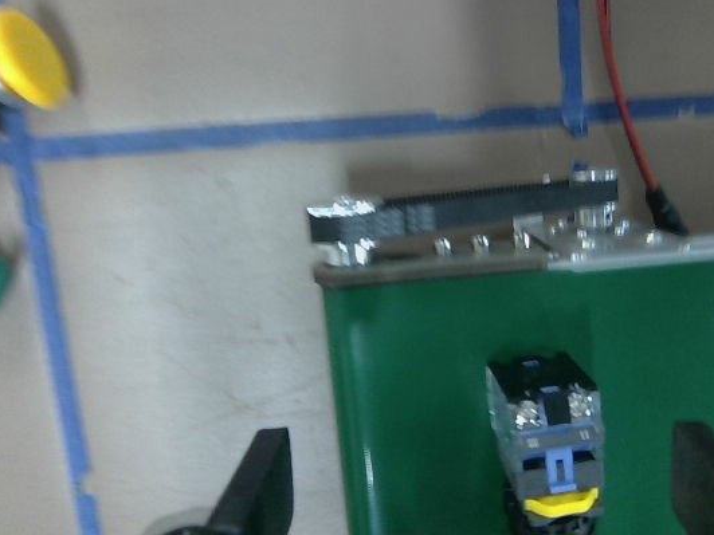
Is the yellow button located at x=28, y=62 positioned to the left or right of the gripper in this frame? My answer: left.
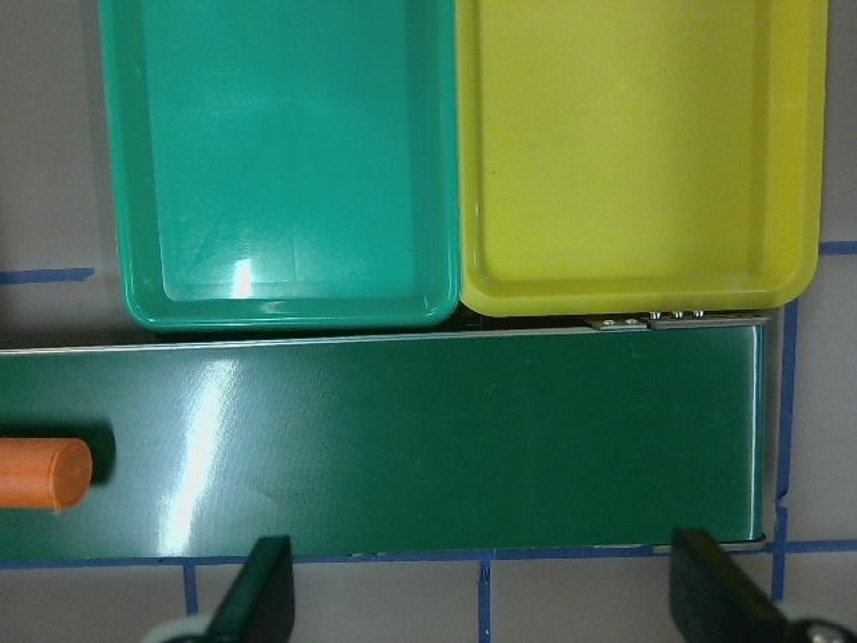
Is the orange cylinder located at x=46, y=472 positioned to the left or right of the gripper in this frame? My answer: left.
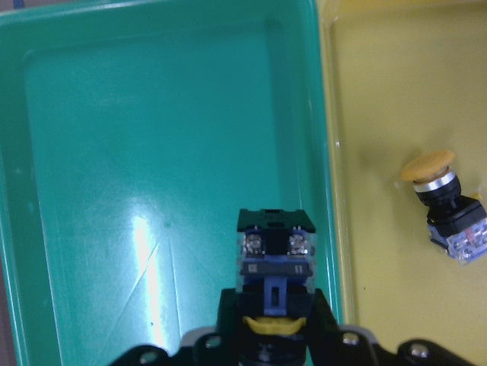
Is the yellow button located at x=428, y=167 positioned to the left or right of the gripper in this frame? My answer: right.
